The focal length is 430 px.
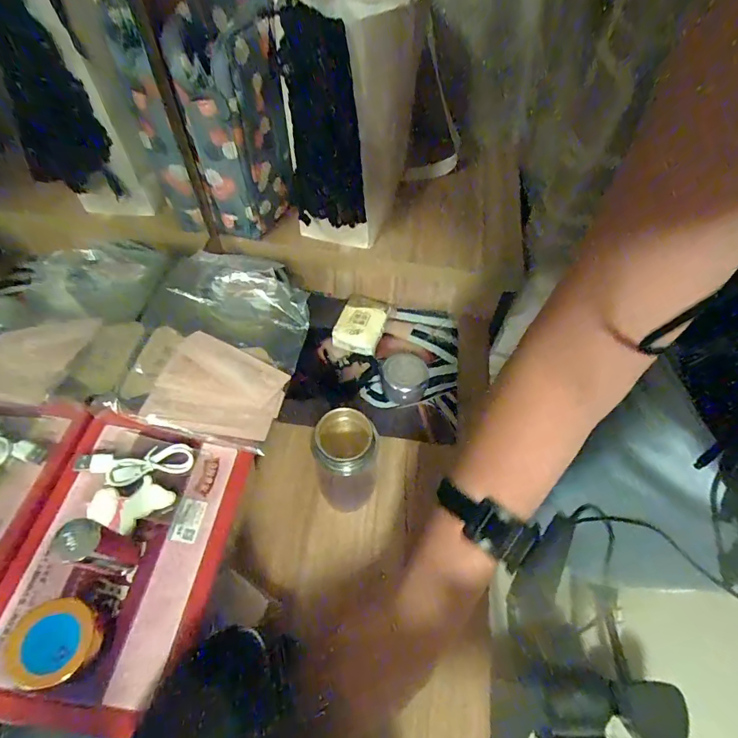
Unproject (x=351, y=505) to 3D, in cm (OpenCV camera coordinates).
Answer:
(-1.8, 14.0, 43.8)

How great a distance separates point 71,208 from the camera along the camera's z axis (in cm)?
52.9

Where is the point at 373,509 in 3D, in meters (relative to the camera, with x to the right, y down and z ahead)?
(0.005, 0.144, 0.435)

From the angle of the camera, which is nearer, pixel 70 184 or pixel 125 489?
pixel 125 489

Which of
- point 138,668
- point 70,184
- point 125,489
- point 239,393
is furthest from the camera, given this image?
point 70,184

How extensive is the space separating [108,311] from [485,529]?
15.61 inches

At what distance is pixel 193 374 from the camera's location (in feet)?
1.224

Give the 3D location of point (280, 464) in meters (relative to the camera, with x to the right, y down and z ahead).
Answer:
(-0.093, 0.100, 0.445)

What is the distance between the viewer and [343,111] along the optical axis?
446 mm

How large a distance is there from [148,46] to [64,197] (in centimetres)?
24.9

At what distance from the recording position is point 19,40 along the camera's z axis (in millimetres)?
340

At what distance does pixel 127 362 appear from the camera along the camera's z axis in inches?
15.00

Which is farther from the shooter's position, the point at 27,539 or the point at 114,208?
the point at 114,208

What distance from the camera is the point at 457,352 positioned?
1.806 feet

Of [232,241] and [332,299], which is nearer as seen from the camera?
[232,241]

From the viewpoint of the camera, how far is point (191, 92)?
37.2cm

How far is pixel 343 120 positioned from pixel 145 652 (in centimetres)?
49.7

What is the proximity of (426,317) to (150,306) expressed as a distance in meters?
0.333

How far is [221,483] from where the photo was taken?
33.5 centimetres

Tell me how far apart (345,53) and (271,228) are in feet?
0.676

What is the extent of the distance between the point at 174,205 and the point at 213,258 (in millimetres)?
128

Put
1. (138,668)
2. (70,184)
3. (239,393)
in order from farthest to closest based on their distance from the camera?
(70,184), (239,393), (138,668)

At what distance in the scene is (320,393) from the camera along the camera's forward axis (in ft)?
1.658
